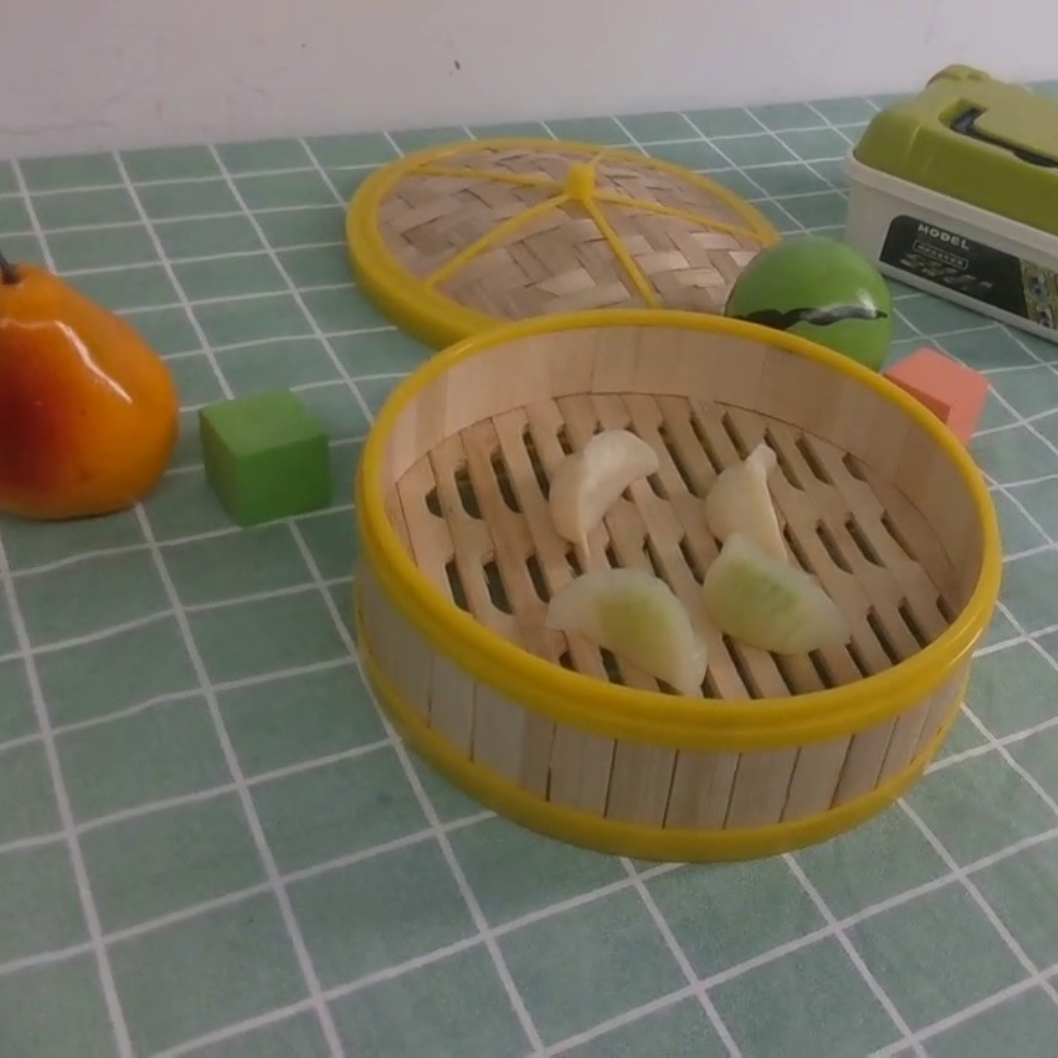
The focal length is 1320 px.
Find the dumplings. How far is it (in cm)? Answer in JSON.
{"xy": [632, 616], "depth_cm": 42.7}
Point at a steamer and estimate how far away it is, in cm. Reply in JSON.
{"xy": [675, 706], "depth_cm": 37.5}
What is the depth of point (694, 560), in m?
0.484
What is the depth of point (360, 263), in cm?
63.2
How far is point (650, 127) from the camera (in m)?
0.847
